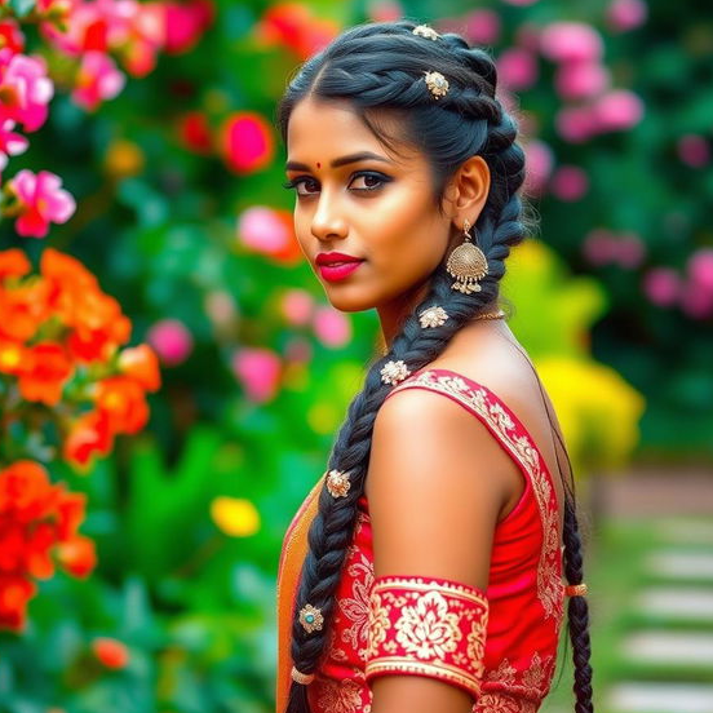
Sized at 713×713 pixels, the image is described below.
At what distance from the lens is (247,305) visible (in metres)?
4.78

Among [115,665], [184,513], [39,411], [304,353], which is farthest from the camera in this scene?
[304,353]

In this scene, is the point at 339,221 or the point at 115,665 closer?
the point at 339,221

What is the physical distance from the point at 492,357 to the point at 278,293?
2.98m

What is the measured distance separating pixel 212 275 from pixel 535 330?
403cm

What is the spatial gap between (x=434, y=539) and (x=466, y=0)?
31.0 feet

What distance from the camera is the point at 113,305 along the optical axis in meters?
2.77

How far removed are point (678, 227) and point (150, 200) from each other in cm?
760

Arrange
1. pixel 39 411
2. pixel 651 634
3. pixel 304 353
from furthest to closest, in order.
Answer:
pixel 651 634
pixel 304 353
pixel 39 411

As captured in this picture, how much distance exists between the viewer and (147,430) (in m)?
4.79

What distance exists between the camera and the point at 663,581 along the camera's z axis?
24.3 feet

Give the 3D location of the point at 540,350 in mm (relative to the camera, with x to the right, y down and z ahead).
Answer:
(936, -30, 8364)

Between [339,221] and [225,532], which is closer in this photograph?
[339,221]

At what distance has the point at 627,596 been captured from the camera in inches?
279

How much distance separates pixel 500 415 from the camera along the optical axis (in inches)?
70.6

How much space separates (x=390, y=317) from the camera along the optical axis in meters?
1.99

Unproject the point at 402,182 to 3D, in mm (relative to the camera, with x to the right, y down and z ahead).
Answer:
(52, -198, 1874)

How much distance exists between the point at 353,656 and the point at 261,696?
2198 millimetres

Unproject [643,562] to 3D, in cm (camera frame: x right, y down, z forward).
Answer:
(138, 99, 786)

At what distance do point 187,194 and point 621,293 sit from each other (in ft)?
24.4

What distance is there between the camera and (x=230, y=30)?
4.85m

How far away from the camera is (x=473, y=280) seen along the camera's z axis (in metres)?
1.93
